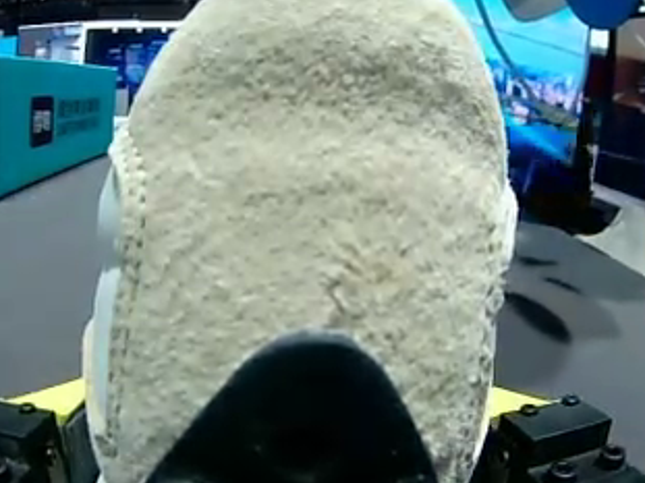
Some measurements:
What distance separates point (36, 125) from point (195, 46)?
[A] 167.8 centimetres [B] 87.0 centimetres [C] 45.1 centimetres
C
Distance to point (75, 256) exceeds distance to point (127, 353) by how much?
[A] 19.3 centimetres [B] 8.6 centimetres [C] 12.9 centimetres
A
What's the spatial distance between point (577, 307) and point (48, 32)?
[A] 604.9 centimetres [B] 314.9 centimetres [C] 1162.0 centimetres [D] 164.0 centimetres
A
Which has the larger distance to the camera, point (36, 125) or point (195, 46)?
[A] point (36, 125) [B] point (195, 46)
A
